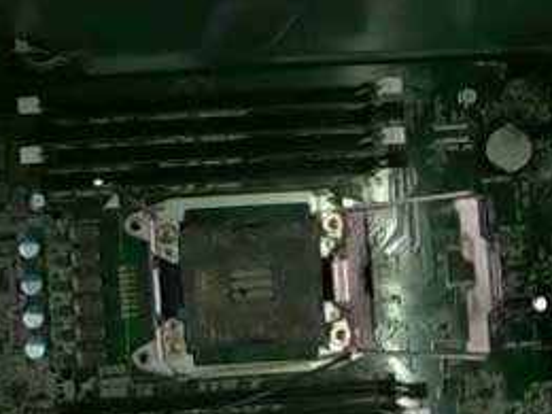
How much is the distance from the spot at pixel (474, 406) to the spot at pixel (291, 387), in centimetres? Round it. Tell me briefly.
Answer:
My estimate is 8 centimeters.
What's the camera's distance to the spot at pixel (291, 387), in centimetres? Round it. Tell me briefly.
Answer:
Close to 36 centimeters.
Given 70 centimeters, is the spot at pixel (361, 107) nearer the camera than that? Yes or no?
Answer:
yes
Depth of the spot at pixel (151, 207) from the viewer, in centimetres? Round it. Tell me briefly.
Answer:
35 centimeters or so.
I need the actual distance from the spot at pixel (20, 279) to the spot at pixel (444, 90), not the on-screen one. In centimetres, please. Round it. Tell me briefly.
Answer:
approx 20 centimeters
Please verify whether the lens is less than 23 centimeters from the spot at pixel (474, 406). Yes or no?
Answer:
no
Less than 20 centimeters between the lens and the spot at pixel (175, 317)? Yes or no?
Answer:
no
Tell me the distance from the viewpoint to the spot at pixel (20, 279). In centimetres, please. Round it. Tell me briefly.
Answer:
It's roughly 34 centimeters from the lens.
